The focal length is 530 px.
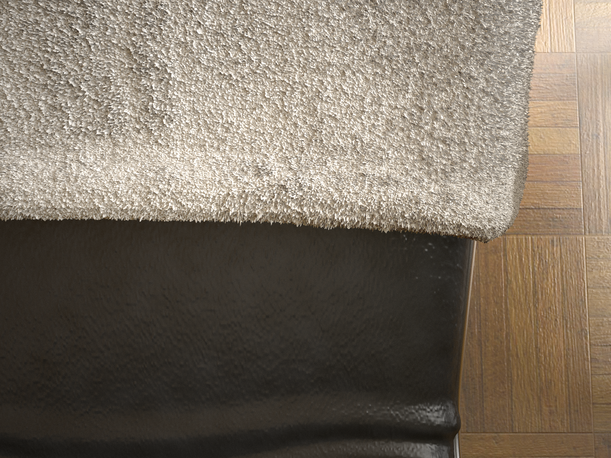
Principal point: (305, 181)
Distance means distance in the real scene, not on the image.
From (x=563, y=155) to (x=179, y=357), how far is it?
23.6 inches

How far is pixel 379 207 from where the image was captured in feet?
1.01

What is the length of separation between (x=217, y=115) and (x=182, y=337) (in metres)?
0.16

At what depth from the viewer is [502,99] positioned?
0.30 meters

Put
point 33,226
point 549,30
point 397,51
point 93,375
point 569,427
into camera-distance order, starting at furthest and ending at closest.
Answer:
point 549,30
point 569,427
point 93,375
point 33,226
point 397,51

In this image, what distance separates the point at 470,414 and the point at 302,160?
0.56m

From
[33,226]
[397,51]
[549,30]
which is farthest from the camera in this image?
[549,30]

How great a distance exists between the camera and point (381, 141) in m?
0.30

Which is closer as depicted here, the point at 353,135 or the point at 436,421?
the point at 353,135

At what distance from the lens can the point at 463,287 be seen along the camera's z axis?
371 millimetres

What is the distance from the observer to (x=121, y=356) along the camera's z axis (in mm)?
370

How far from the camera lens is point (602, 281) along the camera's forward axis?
28.3 inches

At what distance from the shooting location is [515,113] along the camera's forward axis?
0.32m

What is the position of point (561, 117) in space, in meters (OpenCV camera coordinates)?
(0.36, -0.09, 0.74)

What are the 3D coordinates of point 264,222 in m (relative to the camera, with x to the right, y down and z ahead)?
(-0.03, 0.03, 0.34)

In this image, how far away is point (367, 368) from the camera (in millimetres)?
375

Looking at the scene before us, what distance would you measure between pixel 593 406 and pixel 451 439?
16.6 inches

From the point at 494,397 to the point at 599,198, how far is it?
0.31 m

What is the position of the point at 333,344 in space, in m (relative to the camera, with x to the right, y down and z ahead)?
(0.02, 0.11, 0.37)

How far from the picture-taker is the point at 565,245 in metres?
0.72

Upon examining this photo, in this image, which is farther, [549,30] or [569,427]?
[549,30]

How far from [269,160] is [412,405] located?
0.22 metres

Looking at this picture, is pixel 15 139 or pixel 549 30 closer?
pixel 15 139
